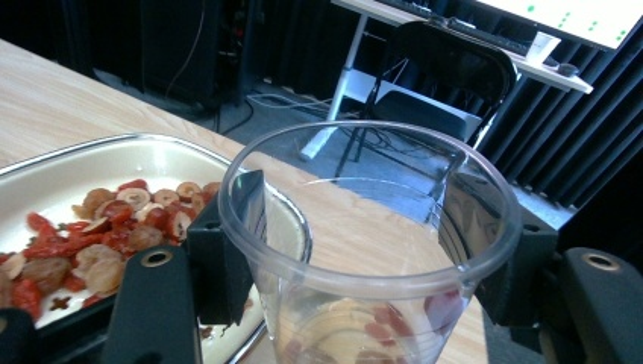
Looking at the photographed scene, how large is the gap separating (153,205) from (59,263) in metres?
0.052

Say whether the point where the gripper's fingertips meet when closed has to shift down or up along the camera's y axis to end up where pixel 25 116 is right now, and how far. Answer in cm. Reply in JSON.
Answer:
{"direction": "up", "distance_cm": 8.3}

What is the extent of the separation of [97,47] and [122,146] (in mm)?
1529

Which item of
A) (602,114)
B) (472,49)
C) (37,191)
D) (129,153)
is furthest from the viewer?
(602,114)

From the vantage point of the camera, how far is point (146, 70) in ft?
4.679

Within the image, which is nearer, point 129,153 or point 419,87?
point 129,153

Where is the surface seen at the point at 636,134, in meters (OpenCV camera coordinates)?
(1.703, -0.256, 1.770)

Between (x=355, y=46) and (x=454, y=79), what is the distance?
2.065ft

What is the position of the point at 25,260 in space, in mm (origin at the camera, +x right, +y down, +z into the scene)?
(-127, 34, 140)

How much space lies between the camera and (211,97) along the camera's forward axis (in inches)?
64.86

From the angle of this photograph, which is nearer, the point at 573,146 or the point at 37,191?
the point at 37,191

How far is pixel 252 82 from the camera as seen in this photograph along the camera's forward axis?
71.15 inches

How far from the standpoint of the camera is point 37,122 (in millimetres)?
377

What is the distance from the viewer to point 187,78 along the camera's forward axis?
1.475m

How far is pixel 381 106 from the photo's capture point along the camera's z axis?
1340 mm

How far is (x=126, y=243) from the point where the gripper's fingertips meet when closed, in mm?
106

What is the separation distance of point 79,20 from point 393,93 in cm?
130.6

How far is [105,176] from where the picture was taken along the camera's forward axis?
189 millimetres

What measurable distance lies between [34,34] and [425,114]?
1571 millimetres

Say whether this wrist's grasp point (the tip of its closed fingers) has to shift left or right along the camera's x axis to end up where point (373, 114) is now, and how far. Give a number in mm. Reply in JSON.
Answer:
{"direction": "right", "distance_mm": 196}

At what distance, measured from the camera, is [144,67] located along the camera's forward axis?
141.0cm

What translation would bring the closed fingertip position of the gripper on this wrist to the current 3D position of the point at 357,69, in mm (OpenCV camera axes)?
(186, -612, 1659)

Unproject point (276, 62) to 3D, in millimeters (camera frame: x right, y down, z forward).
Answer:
(-284, -764, 2121)

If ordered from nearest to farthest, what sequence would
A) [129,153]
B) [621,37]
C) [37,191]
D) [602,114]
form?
[37,191] < [129,153] < [621,37] < [602,114]

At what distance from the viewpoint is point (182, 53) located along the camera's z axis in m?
1.389

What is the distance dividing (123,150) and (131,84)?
1511 mm
